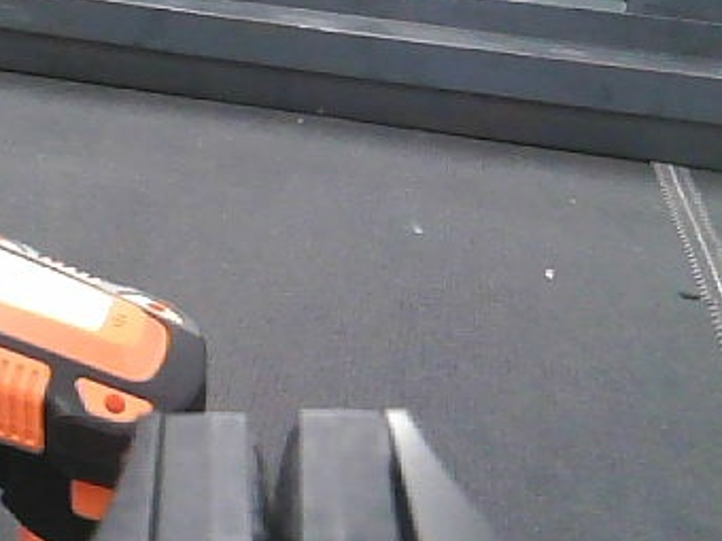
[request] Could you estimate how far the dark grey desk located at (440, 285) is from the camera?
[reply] roughly 682mm
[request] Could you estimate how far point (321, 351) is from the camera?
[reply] roughly 606mm
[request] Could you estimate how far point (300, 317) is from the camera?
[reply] roughly 632mm
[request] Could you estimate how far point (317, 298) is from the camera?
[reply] roughly 653mm
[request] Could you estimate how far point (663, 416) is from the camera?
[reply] roughly 592mm
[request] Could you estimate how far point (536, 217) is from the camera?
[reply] roughly 780mm
